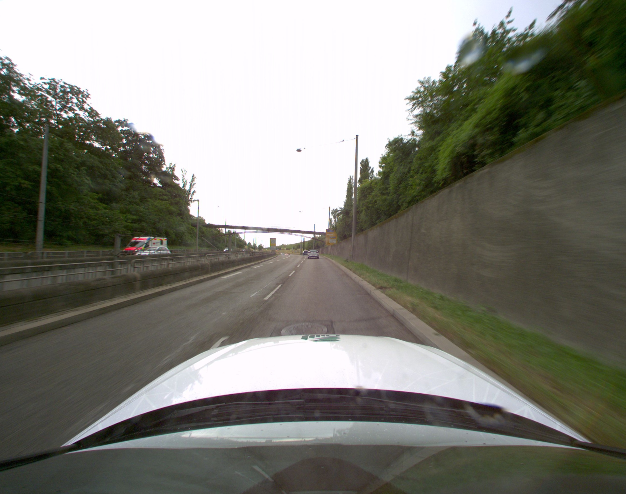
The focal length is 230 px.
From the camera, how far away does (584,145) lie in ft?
9.97

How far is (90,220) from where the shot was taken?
2700cm

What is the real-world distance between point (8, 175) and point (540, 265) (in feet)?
108

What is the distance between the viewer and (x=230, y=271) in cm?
1458

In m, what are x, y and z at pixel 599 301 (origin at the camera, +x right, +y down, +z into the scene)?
(3.23, 0.64, 2.68)

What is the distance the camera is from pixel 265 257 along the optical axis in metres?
31.6

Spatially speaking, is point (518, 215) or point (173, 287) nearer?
point (518, 215)

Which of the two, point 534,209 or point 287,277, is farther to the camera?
point 287,277

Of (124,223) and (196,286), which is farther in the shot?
(124,223)

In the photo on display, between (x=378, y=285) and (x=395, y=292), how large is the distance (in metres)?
1.35

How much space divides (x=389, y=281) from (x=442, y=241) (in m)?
2.82

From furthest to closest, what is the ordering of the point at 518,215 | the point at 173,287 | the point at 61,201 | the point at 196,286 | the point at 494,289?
the point at 61,201 > the point at 196,286 > the point at 173,287 > the point at 494,289 > the point at 518,215

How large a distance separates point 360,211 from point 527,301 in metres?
22.3

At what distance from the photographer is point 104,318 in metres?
5.23

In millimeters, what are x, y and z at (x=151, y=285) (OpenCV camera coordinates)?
(-5718, 1362, 8068)

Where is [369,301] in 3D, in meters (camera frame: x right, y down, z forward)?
(1.48, 1.58, 6.68)

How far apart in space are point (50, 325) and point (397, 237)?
33.8ft

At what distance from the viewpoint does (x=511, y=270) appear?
395 cm

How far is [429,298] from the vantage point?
5657 mm

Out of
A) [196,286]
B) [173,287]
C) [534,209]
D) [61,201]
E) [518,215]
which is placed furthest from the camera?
[61,201]

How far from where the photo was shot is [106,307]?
5670 mm

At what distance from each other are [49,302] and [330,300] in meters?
6.31

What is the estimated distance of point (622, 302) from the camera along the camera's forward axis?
248 centimetres
